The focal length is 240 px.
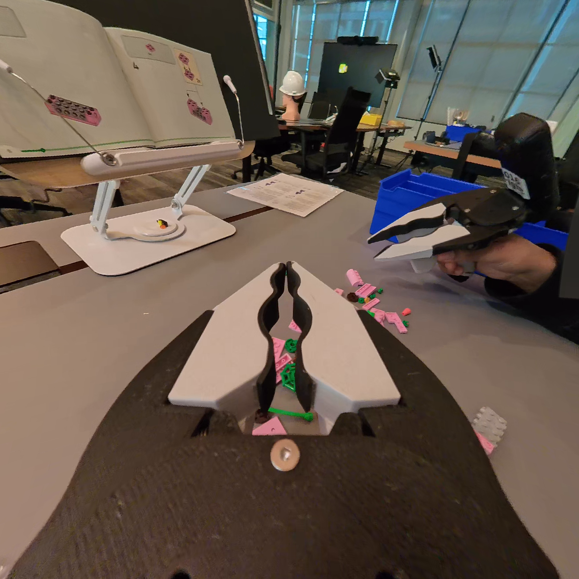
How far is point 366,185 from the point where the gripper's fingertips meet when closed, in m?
3.970

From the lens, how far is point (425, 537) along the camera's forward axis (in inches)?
1.58

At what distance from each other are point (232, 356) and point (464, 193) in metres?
0.359

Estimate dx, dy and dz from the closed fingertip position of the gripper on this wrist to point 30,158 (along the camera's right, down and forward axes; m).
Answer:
(-0.207, -0.090, 0.041)

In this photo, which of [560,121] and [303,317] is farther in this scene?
[560,121]

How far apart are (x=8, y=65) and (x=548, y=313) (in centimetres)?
59.9

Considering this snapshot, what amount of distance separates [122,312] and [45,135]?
0.547ft

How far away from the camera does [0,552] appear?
12.9cm

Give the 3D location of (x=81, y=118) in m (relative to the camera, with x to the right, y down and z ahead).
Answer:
(-0.184, -0.151, 0.215)

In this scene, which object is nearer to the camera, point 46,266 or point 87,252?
point 46,266

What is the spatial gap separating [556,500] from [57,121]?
48.8 cm

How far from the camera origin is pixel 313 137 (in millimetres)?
2397

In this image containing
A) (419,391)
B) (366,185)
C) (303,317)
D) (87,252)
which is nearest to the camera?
(419,391)

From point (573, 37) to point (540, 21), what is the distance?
610 millimetres

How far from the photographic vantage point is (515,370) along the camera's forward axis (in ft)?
0.876

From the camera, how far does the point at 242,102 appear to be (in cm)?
37.3

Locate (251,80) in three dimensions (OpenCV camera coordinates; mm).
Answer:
(-61, -332, 386)

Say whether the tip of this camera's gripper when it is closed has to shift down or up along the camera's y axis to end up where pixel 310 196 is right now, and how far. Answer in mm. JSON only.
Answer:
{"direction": "up", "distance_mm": 233}

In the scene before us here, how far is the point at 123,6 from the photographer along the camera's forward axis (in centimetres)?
24.0

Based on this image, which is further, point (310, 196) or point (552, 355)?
point (310, 196)

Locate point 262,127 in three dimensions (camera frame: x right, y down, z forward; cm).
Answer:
(-4.6, -27.8, 41.7)

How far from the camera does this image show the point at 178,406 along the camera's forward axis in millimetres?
64

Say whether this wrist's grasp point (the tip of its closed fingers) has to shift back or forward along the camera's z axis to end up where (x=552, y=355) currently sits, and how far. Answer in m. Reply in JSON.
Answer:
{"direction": "forward", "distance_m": 0.140}

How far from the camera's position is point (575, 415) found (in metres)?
0.233

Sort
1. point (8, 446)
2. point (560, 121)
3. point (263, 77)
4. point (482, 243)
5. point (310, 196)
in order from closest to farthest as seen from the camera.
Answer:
point (8, 446) < point (482, 243) < point (263, 77) < point (310, 196) < point (560, 121)

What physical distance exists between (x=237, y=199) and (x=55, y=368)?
18.47 inches

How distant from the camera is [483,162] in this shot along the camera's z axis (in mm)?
1309
